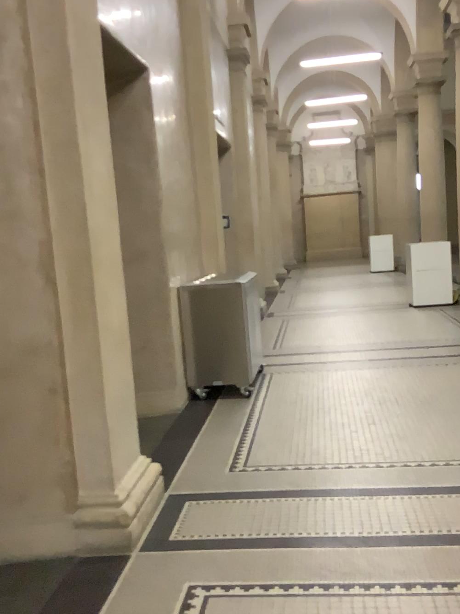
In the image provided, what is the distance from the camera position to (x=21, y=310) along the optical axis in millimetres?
3270

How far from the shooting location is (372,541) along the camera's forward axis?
3262 mm

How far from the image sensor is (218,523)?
360 centimetres

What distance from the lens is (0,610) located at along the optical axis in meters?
2.90

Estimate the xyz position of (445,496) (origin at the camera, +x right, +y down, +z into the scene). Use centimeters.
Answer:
(111, 97, 371)

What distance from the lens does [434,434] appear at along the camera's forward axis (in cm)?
473

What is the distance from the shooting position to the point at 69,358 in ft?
11.0

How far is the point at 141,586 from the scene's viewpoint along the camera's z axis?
3016mm

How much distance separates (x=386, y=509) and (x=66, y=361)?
1.73 metres

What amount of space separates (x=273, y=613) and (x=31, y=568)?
118 cm

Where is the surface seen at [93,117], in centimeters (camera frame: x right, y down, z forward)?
(-63, -88, 339)

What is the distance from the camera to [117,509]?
3491 mm

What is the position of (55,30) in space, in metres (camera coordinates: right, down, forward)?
(-0.79, -1.25, 3.31)

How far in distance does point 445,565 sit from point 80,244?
83.1 inches

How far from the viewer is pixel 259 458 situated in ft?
14.9
